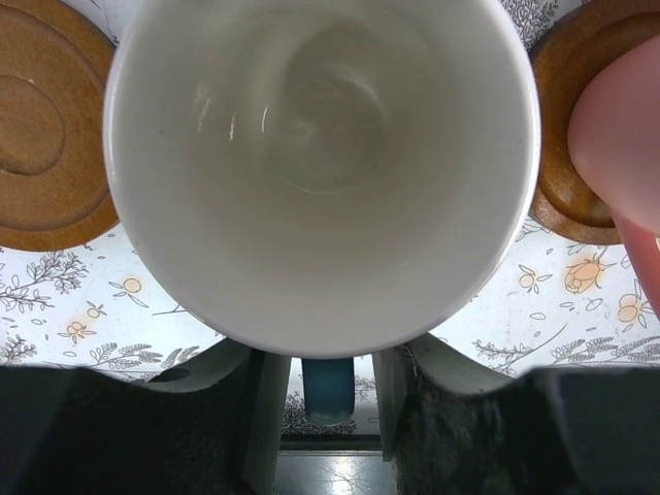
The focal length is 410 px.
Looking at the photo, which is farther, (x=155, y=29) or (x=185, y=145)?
(x=185, y=145)

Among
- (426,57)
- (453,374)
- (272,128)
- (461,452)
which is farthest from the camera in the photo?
(272,128)

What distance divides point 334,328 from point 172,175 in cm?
4.8

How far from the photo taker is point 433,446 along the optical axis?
5.8 cm

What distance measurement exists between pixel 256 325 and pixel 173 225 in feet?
0.089

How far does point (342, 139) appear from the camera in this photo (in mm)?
157

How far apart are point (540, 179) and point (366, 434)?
170mm

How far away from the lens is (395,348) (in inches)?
3.54

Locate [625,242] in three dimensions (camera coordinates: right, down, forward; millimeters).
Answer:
(122, -4, 167)

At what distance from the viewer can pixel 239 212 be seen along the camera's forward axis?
0.109 m

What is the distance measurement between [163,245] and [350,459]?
215 mm

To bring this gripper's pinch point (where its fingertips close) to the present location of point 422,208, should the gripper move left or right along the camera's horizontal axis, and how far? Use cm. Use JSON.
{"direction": "right", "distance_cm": 2.3}

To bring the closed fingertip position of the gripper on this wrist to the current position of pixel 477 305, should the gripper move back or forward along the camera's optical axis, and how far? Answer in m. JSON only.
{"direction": "forward", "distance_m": 0.065}

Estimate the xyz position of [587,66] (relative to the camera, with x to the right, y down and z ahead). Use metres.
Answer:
(0.106, -0.078, 0.167)

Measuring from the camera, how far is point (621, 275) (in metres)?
0.211

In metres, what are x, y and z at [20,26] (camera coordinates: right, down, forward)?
(-0.121, -0.087, 0.154)

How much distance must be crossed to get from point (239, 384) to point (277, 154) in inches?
4.09

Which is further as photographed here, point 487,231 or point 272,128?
point 272,128

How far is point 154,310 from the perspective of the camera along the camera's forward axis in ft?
0.686

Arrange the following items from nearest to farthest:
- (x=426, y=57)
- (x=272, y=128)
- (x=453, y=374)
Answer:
1. (x=453, y=374)
2. (x=426, y=57)
3. (x=272, y=128)

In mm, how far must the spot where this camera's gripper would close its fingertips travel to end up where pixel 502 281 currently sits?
107

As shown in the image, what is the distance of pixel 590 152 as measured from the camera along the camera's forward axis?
0.155 meters

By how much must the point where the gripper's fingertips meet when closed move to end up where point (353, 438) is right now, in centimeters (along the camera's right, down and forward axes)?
(1.2, 9.1, 8.6)

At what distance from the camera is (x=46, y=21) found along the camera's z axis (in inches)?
6.00

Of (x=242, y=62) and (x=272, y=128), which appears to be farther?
(x=272, y=128)

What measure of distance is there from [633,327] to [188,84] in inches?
9.96

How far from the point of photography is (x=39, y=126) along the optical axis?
17.1 cm
